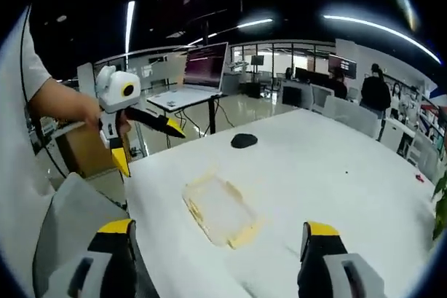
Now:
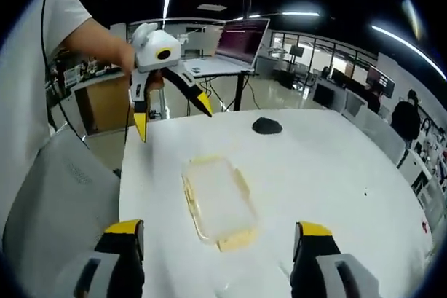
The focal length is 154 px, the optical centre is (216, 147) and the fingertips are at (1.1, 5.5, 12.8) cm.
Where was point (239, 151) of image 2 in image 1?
[225, 167]
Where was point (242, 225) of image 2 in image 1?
[244, 224]
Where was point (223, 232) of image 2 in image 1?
[230, 233]
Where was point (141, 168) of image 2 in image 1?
[145, 199]
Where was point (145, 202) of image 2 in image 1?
[157, 227]
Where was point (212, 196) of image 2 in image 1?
[213, 208]
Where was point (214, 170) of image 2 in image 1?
[209, 187]
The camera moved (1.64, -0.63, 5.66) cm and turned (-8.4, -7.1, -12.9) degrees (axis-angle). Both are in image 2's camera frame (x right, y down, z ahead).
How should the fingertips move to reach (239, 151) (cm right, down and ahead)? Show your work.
Same point in image 1: (225, 167)
Lens distortion: small
Without the rotation = (225, 167) rotated by (8.4, 7.1, 12.9) degrees = (242, 148)
Parallax in x = 242 - 239 = 3 px, too small to triangulate
Depth by eye ≈ 38.7 cm
Right of the camera ≈ 5.9 cm
Down from the camera ≈ 0.8 cm
Offset = (right, down, depth) - fingertips = (5.9, 0.8, 38.7) - (1.1, 5.5, 12.8) = (4.8, -4.7, 25.9) cm
Between the fingers? no
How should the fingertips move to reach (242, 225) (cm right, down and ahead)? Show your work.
Same point in image 1: (244, 224)
Lens distortion: too large to triangulate
Depth by eye ≈ 23.3 cm
Right of the camera ≈ 4.4 cm
Down from the camera ≈ 13.2 cm
Offset = (right, down, depth) - fingertips = (4.4, 13.2, 23.3) - (1.1, 5.5, 12.8) = (3.3, 7.7, 10.5) cm
Between the fingers? no
